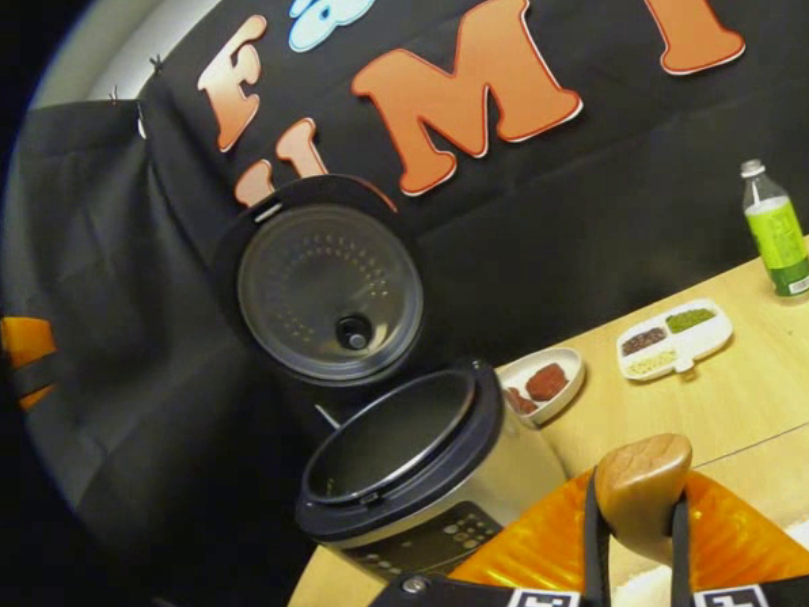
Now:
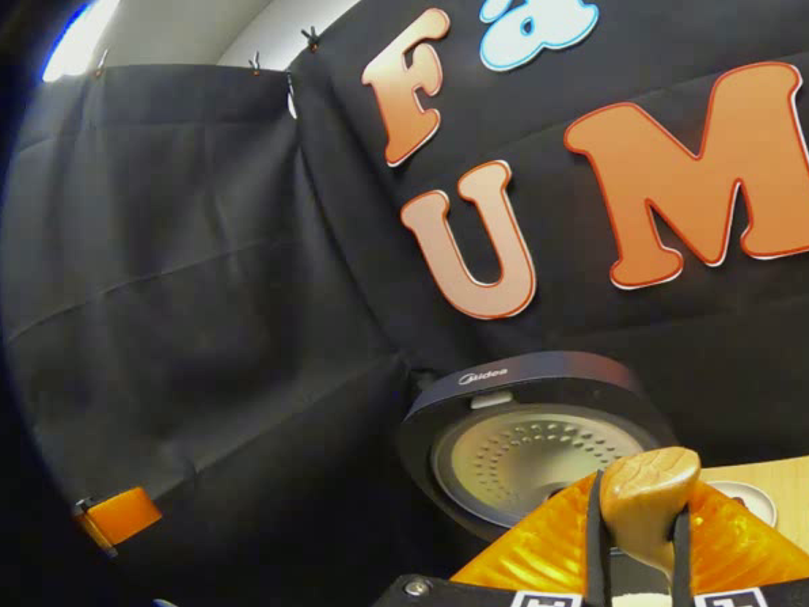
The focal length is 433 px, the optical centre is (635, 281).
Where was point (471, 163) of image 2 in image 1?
[285, 127]
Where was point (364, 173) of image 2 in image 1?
[202, 167]
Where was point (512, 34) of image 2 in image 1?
[313, 21]
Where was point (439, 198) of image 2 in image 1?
[263, 167]
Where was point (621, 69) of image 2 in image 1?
[393, 27]
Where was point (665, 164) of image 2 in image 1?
[429, 87]
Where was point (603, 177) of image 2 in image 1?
[383, 108]
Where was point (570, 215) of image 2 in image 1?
[363, 147]
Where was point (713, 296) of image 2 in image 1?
[487, 185]
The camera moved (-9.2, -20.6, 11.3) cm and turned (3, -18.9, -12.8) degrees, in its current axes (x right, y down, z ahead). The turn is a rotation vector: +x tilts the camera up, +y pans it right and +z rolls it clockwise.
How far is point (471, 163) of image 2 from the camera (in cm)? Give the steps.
Same point in image 1: (285, 127)
Lens distortion: too large to triangulate
Depth ≈ 72.4 cm
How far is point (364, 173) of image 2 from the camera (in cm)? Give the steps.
Same point in image 1: (202, 167)
Lens distortion: too large to triangulate
Depth ≈ 86.1 cm
